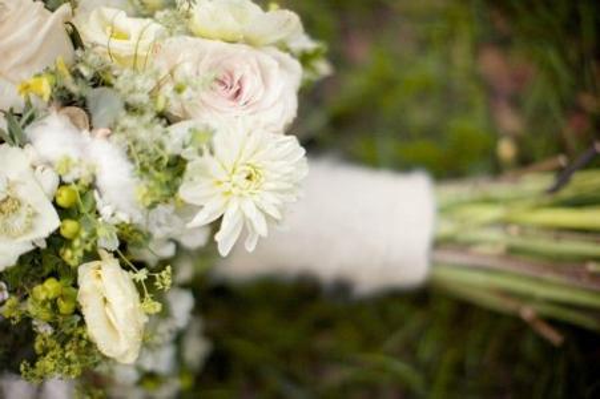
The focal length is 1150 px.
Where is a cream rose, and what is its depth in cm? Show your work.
Pixel: (230, 81)
Edge pixels: (157, 65), (297, 95)
Span in pixels = √((297 − 157)² + (95 − 65)²) = 143 px
Physical span ≈ 7.2 cm
Depth = focal length × physical span ÷ span in pixels = 1150 × 7.2 ÷ 143 = 57.9 cm
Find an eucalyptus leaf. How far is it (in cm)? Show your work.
Pixel: (104, 107)
Edge pixels: (101, 88), (107, 127)
Span in pixels = √((107 − 101)² + (127 − 88)²) = 39 px
Physical span ≈ 1.9 cm
Depth = focal length × physical span ÷ span in pixels = 1150 × 1.9 ÷ 39 = 56.0 cm
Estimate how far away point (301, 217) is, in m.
0.793
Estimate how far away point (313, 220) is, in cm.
79.7
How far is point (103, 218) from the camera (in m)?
0.552
